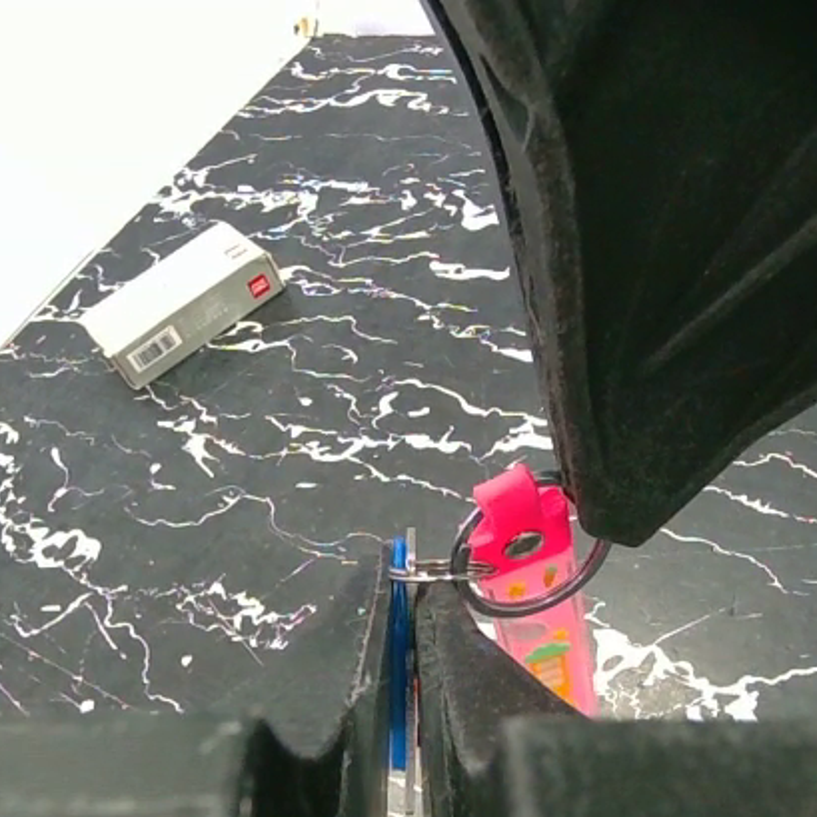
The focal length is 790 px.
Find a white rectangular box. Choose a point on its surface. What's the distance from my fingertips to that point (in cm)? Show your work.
Where the fingertips would meet: at (405, 584), depth ≈ 14.9 cm
White rectangular box: at (218, 278), depth ≈ 46.8 cm
Forward = object depth - fingertip depth = 46.8 - 14.9 = 31.9 cm
Right of the fingertips ≈ -11.5 cm
Down from the fingertips ≈ -14.2 cm
Total distance = √(forward² + right² + down²) = √(31.9² + (-11.5)² + (-14.2)²) = 36.8 cm
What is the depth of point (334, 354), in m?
0.45
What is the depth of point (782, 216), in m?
0.09
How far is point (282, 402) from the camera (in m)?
0.44
